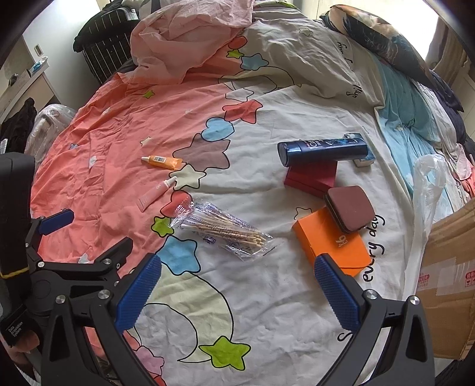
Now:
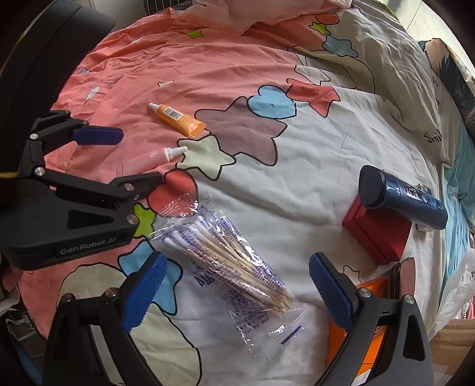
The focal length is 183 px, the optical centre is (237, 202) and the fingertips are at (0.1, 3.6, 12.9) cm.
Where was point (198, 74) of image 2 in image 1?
[165, 128]
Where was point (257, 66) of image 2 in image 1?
[199, 107]
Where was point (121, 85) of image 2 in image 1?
[113, 150]
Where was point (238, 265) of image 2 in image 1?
[225, 224]
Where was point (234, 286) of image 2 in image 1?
[227, 237]
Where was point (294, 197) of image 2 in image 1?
[245, 180]
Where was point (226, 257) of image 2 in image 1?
[216, 222]
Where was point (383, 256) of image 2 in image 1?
[321, 191]
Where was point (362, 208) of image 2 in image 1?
[289, 169]
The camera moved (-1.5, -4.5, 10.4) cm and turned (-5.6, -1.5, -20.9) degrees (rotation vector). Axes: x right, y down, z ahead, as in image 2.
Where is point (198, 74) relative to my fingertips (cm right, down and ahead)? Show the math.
In image 1: (165, 128)
Lens distortion: too large to triangulate
Depth by eye ≈ 17.9 cm
Right of the camera ≈ -4.8 cm
Down from the camera ≈ -15.7 cm
From the fingertips = (right, down, depth) - fingertips = (-4.8, -15.7, 17.9) - (0.1, 3.6, 12.9) = (-4.9, -19.3, 5.0) cm
Between the fingers? no
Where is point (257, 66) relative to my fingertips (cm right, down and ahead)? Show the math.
In image 1: (199, 107)
Lens distortion: too large to triangulate
Depth by eye ≈ 19.6 cm
Right of the camera ≈ 2.7 cm
Down from the camera ≈ -18.5 cm
From the fingertips = (right, down, depth) - fingertips = (2.7, -18.5, 19.6) - (0.1, 3.6, 12.9) = (2.6, -22.1, 6.7) cm
Between the fingers? no
